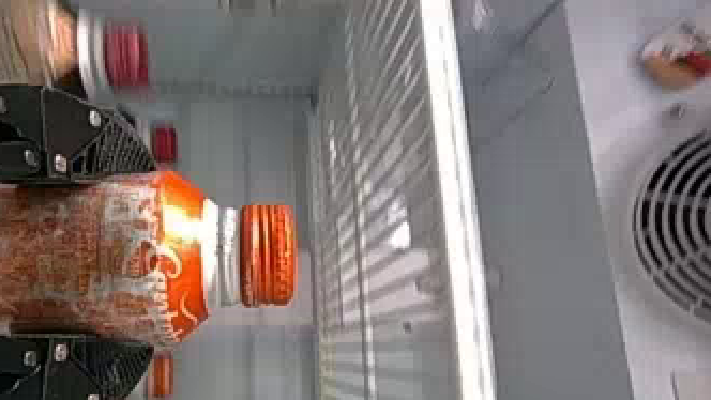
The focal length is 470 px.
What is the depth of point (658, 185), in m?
0.34
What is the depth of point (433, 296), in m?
0.22
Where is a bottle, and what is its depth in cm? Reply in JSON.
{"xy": [112, 259], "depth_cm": 14.7}
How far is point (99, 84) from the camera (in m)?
0.26
